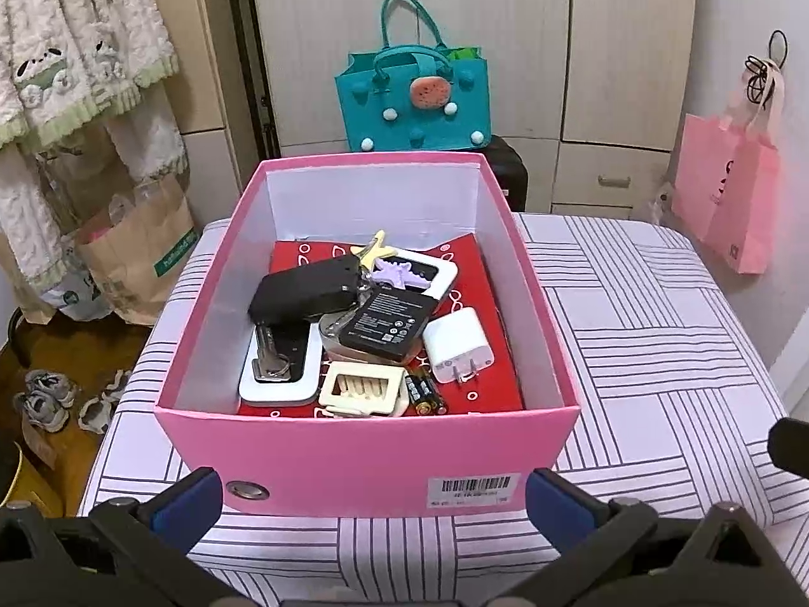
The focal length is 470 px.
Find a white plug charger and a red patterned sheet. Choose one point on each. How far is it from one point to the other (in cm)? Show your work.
White plug charger: at (459, 342), depth ≈ 32.8 cm
Red patterned sheet: at (503, 384), depth ≈ 32.0 cm
Difference in the image plane ≈ 4.1 cm
Depth difference = 32.8 - 32.0 = 0.8 cm
Total distance = sqrt(difference in the image plane^2 + depth difference^2) = sqrt(4.1^2 + 0.8^2) = 4.2 cm
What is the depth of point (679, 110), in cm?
93.8
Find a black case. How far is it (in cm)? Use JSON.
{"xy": [306, 292], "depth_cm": 37.5}
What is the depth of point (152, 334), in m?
0.422
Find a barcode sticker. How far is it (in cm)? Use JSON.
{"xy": [473, 488], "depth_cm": 26.1}
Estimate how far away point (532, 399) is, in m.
0.285
